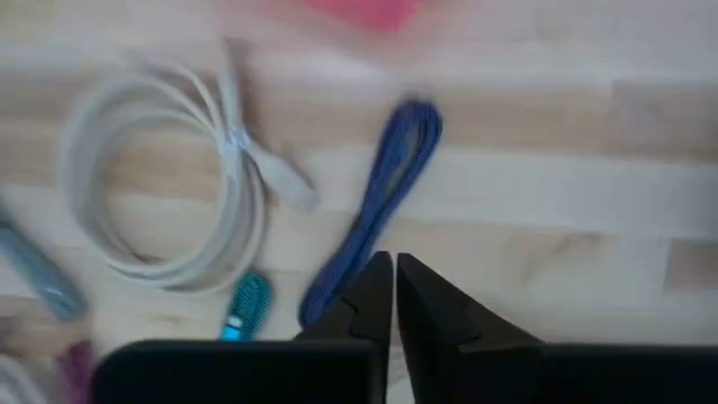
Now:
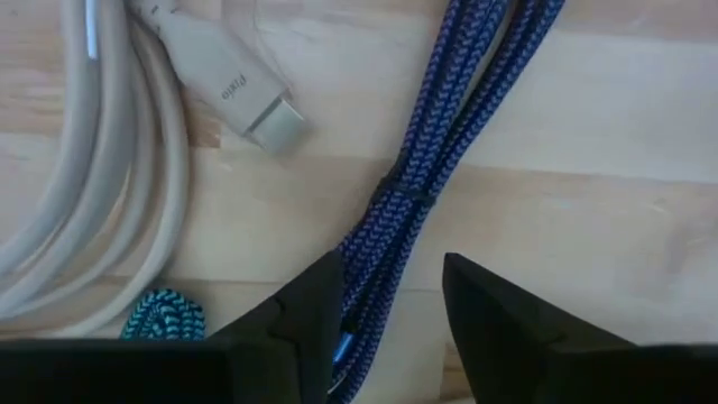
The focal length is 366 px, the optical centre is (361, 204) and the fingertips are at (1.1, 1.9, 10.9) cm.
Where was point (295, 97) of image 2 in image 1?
[311, 184]
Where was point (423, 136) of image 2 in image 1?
[368, 205]
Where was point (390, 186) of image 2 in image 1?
[355, 227]
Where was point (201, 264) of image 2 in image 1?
[270, 261]
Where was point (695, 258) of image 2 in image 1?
[542, 270]
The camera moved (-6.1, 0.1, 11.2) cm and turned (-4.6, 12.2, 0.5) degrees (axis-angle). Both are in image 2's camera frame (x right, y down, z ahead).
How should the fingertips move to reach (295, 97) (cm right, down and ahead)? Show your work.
In image 1: (311, 184)
Lens distortion: small
Without the rotation = (311, 184) rotated by (4.6, -12.2, -0.5) degrees = (227, 153)
Shift in x = 227 - 295 = -68 px
Pixels from centre = 227 - 361 = -134 px
Depth = (focal length * move right - pixels from centre * move ahead) / shift = (366 * (-6.1) - (-134) * 11.2) / (-68) = (-2232.6 - (-1500.8)) / (-68) = -731.8 / (-68) = 10.8 cm
Right of the camera = (x - centre x) * depth / focal length = (295 - 361) * 10.8 / 366 = -1.9 cm
Down from the camera = (y - centre y) * depth / focal length = (97 - 204) * 10.8 / 366 = -3.2 cm
Offset = (right, down, depth) - fingertips = (-1.9, -3.2, 10.8) - (1.1, 1.9, 10.9) = (-3.0, -5.1, -0.1) cm
Between the fingers? no
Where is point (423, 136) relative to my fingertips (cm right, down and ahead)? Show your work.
In image 1: (368, 205)
Lens distortion: small
Without the rotation = (368, 205) rotated by (4.6, -12.2, -0.5) degrees = (289, 175)
Shift in x = 289 - 423 = -134 px
Pixels from centre = 289 - 361 = -72 px
Depth = (focal length * move right - pixels from centre * move ahead) / shift = (366 * (-6.1) - (-72) * 11.2) / (-134) = (-2232.6 - (-806.4)) / (-134) = -1426.2 / (-134) = 10.6 cm
Right of the camera = (x - centre x) * depth / focal length = (423 - 361) * 10.6 / 366 = 1.8 cm
Down from the camera = (y - centre y) * depth / focal length = (136 - 204) * 10.6 / 366 = -2.0 cm
Offset = (right, down, depth) - fingertips = (1.8, -2.0, 10.6) - (1.1, 1.9, 10.9) = (0.7, -3.9, -0.3) cm
Between the fingers? no
